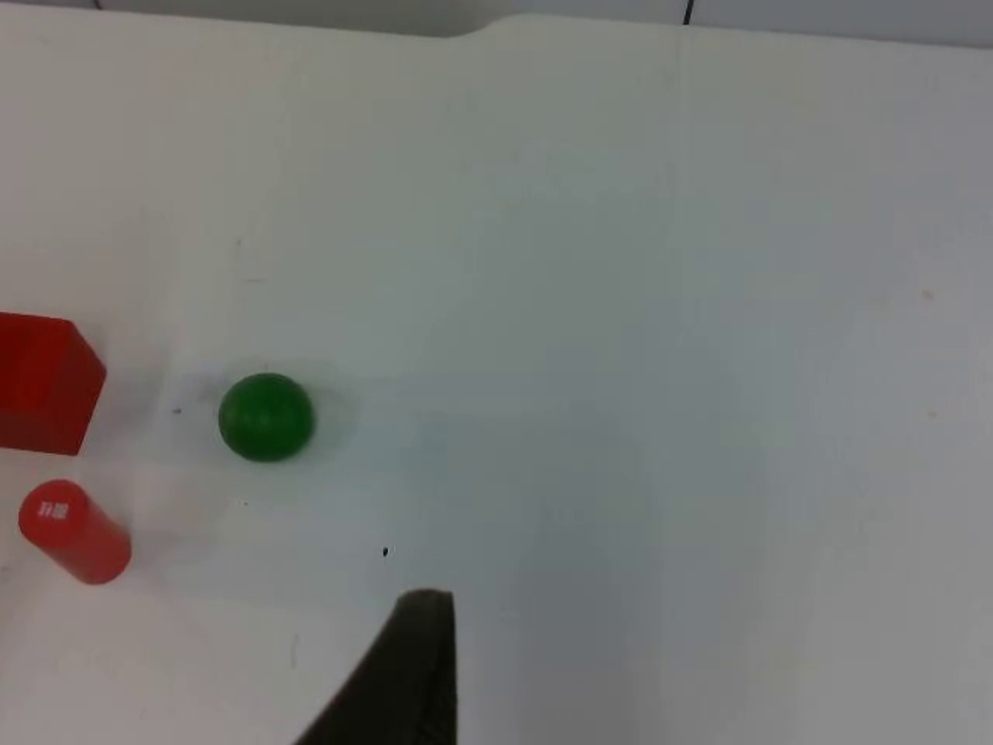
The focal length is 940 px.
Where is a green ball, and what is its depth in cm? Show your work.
Location: (266, 416)
Edges: (217, 417), (315, 417)
Size in the image = 315 − 217 = 98 px
Physical size ≈ 4.5 cm
Distance = focal length × physical size / size in the image = 940 × 4.5 / 98 = 43.2 cm
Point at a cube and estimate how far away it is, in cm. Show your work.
Location: (45, 381)
Edges: (52, 318), (52, 452)
Size in the image = 452 − 318 = 134 px
Physical size ≈ 6.5 cm
Distance = focal length × physical size / size in the image = 940 × 6.5 / 134 = 45.6 cm
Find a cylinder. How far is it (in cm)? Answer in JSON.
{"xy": [70, 533], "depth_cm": 38.8}
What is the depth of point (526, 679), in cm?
42.2
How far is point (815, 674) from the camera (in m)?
0.427
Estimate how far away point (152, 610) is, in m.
0.433
